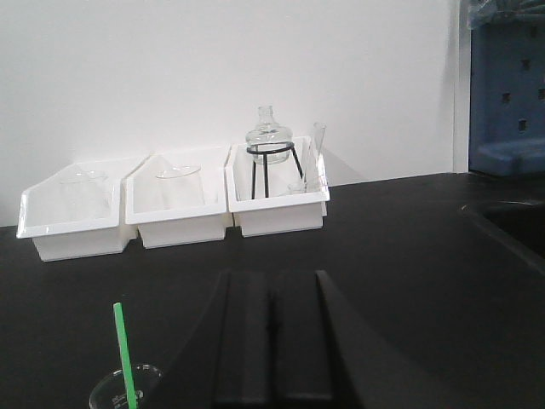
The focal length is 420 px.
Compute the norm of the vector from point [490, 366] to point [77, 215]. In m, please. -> 0.664m
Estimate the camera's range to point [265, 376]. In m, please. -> 0.074m
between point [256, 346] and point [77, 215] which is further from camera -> Point [77, 215]
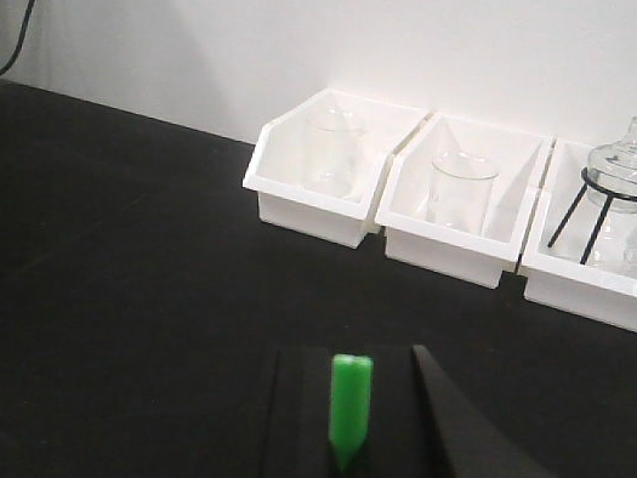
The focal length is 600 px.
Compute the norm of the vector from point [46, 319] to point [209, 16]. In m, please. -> 0.513m
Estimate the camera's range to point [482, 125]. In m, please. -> 0.776m
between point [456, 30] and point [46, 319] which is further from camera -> Point [456, 30]
